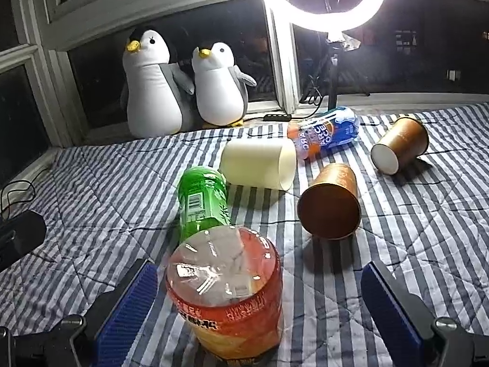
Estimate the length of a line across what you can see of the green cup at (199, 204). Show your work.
Physical size ~ 6.0 cm
Endpoints: (179, 204), (227, 204)
Apparent size = 227 - 179 = 48 px
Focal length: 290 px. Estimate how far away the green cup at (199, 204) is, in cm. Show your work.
Distance from the camera = focal length * physical size / apparent size = 290 * 6.0 / 48 = 36.2 cm
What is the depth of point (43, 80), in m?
0.716
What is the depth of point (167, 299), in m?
0.293
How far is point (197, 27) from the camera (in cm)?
69.5
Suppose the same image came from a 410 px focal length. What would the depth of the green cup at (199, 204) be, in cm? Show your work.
Distance from the camera = focal length * physical size / apparent size = 410 * 6.0 / 48 = 51.2 cm
